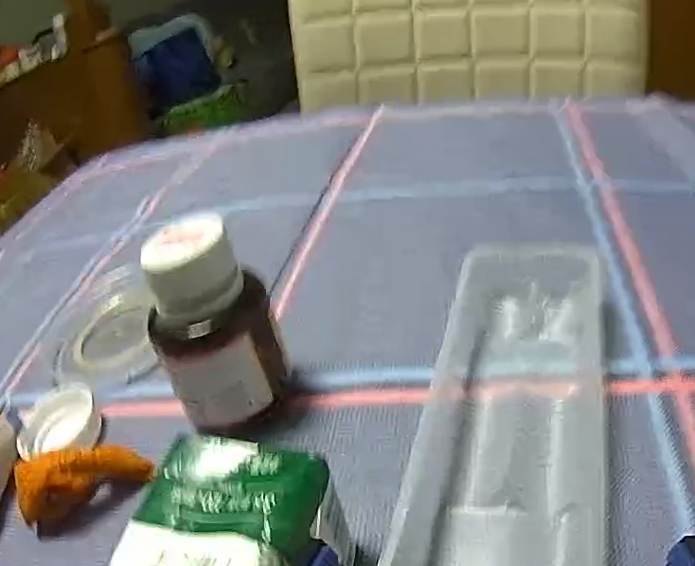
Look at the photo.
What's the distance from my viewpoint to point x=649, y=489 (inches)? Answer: Point x=649, y=489 sits about 5.7 inches away.
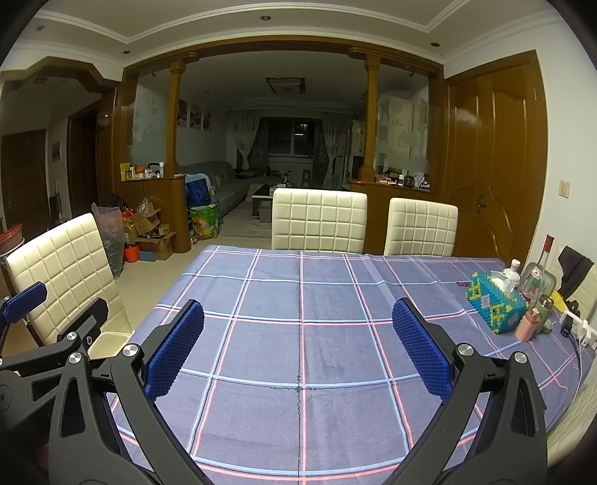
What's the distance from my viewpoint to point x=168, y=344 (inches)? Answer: Point x=168, y=344 sits about 3.0 inches away.
